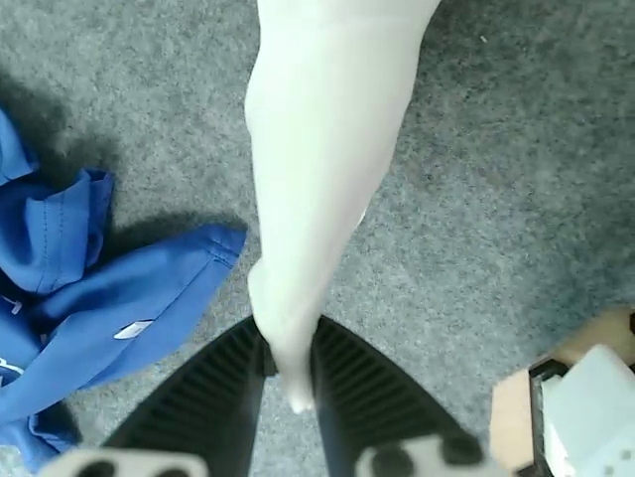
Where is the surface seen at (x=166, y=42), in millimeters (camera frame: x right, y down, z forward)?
(-72, -94, 215)

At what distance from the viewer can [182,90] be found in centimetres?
22.0

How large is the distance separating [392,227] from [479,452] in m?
0.153

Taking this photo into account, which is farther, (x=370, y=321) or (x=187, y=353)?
(x=187, y=353)

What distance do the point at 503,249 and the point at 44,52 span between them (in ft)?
0.817

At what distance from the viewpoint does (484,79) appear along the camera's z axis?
19.7 cm

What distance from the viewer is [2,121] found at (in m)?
0.209

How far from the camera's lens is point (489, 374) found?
23.2 cm

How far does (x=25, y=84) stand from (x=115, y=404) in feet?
0.642

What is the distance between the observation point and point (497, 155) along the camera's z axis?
0.674 ft

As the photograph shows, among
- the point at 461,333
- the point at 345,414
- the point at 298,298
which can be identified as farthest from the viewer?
the point at 461,333

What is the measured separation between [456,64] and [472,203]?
63 mm

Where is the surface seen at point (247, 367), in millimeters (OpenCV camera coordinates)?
(-16, 30, 107)

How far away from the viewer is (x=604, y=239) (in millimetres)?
208

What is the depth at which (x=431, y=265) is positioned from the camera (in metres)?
0.224

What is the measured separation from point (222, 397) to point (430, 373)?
0.169 m

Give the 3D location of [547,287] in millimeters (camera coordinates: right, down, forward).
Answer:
(111, 23, 217)

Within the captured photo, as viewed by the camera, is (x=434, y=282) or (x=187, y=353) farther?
(x=187, y=353)

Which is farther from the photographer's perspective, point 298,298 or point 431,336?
point 431,336

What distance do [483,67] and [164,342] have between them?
0.685 feet

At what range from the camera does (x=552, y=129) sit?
19.9 centimetres

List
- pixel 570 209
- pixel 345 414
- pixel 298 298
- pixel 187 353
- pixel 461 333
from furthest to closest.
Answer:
pixel 187 353 → pixel 461 333 → pixel 570 209 → pixel 298 298 → pixel 345 414

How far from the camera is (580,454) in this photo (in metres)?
0.167
